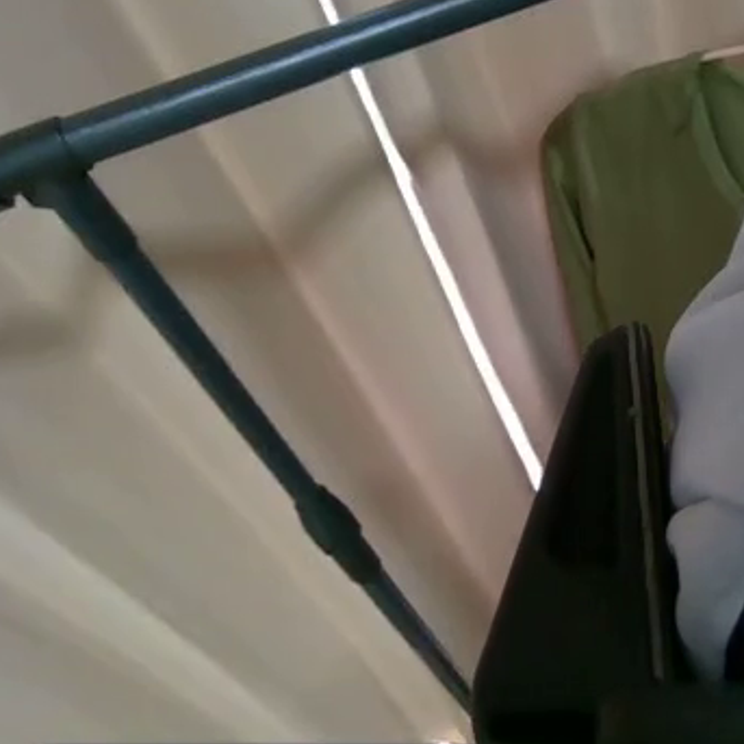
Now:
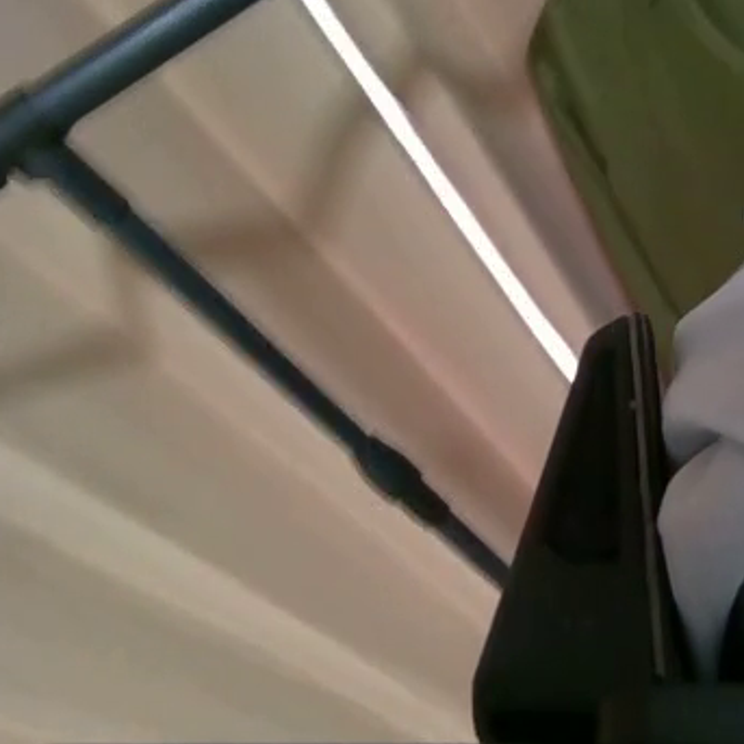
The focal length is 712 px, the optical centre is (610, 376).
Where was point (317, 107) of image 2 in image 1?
[331, 153]
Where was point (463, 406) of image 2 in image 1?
[400, 450]
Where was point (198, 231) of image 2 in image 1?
[172, 243]
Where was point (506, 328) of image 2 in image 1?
[461, 386]
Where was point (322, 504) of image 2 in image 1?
[233, 522]
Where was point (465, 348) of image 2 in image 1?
[416, 397]
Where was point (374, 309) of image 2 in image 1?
[335, 345]
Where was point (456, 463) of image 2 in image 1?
[379, 501]
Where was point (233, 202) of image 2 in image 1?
[218, 220]
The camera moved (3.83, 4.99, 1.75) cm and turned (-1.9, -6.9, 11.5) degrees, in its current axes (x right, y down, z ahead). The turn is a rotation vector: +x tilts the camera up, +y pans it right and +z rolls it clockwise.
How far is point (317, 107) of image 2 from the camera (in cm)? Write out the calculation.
In image 1: (331, 153)
Lens distortion: small
Without the rotation = (331, 153) rotated by (1.9, 6.9, -11.5) degrees = (384, 187)
Parallax in y = 187 − 107 = 80 px
Pixels from centre = 187 − 376 = -189 px
Depth = (focal length × move down − pixels from centre × move ahead) ÷ parallax = (712 × 4.99 − (-189) × 1.75) ÷ 80 = (3552.88 − (-330.75)) ÷ 80 = 3883.63 ÷ 80 = 48.5 cm
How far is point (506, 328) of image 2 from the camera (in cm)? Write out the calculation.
In image 1: (461, 386)
Lens distortion: small
Without the rotation = (461, 386) rotated by (1.9, 6.9, -11.5) degrees = (551, 383)
Parallax in y = 383 − 328 = 55 px
Pixels from centre = 383 − 376 = 7 px
Depth = (focal length × move down − pixels from centre × move ahead) ÷ parallax = (712 × 4.99 − 7 × 1.75) ÷ 55 = (3552.88 − 12.25) ÷ 55 = 3540.63 ÷ 55 = 64.4 cm
